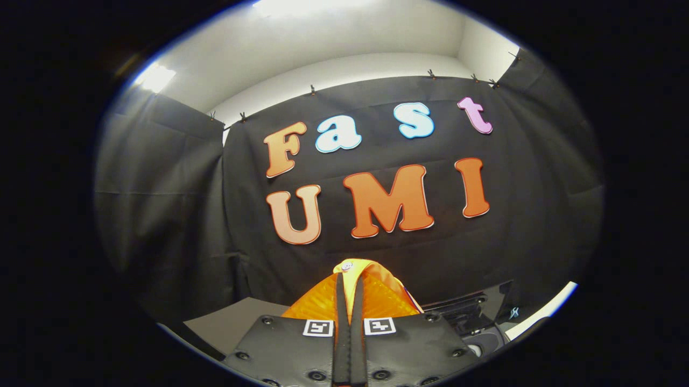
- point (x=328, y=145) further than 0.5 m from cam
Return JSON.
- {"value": true}
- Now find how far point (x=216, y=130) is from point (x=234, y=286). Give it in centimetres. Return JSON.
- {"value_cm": 113.2}
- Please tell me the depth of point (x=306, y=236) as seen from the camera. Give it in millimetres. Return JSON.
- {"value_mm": 814}
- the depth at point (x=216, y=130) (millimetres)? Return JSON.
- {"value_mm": 788}
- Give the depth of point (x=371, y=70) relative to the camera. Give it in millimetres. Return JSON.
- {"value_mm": 1094}
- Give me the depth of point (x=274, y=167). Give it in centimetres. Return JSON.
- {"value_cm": 88.8}
